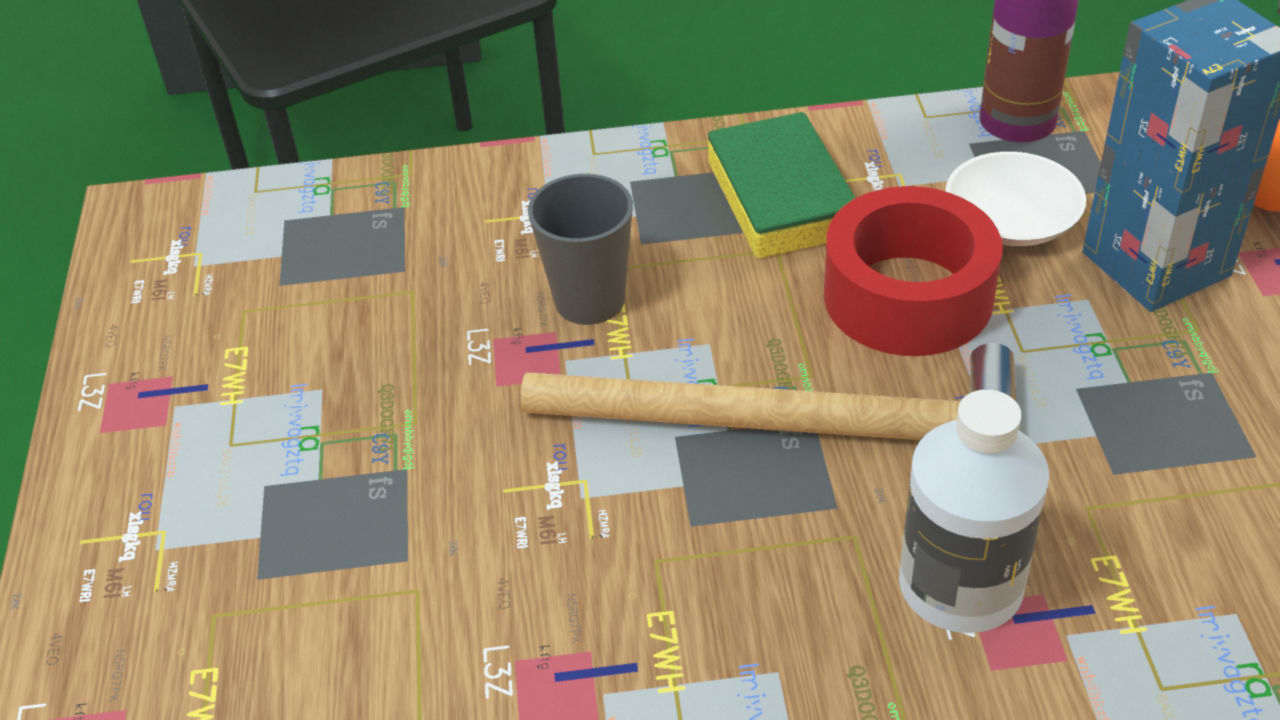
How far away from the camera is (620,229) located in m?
0.94

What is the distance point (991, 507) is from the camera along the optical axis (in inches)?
29.48

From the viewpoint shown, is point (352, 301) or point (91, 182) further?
point (91, 182)

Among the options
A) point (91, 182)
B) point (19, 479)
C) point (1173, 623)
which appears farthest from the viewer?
point (91, 182)

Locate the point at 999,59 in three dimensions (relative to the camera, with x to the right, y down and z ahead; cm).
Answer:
(25.2, -21.1, 107.3)

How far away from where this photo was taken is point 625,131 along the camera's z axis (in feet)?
3.75

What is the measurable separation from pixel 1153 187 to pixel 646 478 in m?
0.36

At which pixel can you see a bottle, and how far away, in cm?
(972,516), 75.1 cm

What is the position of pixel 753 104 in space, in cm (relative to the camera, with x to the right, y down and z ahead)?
(19.2, -43.3, 259.0)

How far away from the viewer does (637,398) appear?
91.9 cm

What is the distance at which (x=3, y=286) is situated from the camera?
2.36 m

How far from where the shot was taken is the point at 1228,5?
90.0 centimetres

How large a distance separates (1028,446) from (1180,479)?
6.78 inches

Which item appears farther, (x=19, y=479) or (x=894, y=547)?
(x=19, y=479)

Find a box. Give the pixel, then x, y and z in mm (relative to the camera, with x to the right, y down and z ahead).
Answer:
(1185, 148), at (318, -123, 892)

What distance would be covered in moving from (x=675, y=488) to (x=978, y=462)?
21.1cm

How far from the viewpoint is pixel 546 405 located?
928mm

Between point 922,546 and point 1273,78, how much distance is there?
350mm

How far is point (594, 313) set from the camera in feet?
3.25
